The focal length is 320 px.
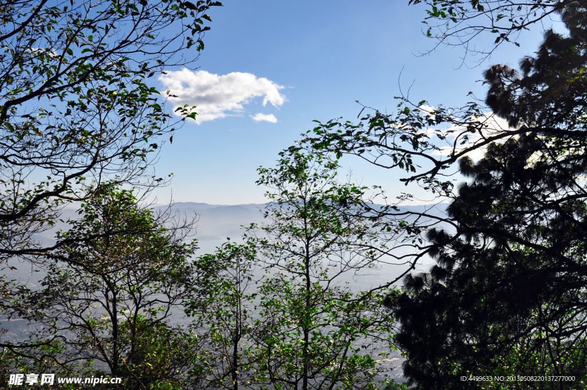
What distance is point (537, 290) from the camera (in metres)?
5.64

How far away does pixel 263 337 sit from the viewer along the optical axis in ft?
33.0

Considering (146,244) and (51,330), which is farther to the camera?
(51,330)

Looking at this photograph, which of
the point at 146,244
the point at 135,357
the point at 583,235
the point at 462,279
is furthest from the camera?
the point at 135,357

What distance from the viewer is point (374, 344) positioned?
126 ft

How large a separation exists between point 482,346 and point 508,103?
4.81 metres

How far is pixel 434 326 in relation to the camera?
6.34 meters

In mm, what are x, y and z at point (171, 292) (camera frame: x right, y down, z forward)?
(-4333, 3440, 11336)

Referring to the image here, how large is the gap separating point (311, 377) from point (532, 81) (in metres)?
9.07

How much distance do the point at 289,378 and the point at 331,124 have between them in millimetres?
7986

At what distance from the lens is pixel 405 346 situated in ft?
22.3

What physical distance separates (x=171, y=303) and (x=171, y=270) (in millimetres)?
1104

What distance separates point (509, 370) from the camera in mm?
9406

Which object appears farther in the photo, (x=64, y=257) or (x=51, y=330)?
(x=51, y=330)

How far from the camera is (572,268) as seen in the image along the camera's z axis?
18.0ft

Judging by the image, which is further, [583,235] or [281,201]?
[281,201]

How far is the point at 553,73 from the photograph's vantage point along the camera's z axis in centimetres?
620

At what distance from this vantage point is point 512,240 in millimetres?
5980

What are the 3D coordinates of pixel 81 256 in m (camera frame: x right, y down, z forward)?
(-4.59, 1.33, 6.92)

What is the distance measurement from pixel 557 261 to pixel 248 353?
356 inches

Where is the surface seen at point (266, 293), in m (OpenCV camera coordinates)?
(-0.98, 3.53, 11.48)

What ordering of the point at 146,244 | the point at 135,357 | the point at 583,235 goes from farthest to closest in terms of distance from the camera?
the point at 135,357, the point at 146,244, the point at 583,235

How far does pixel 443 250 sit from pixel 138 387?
9544mm
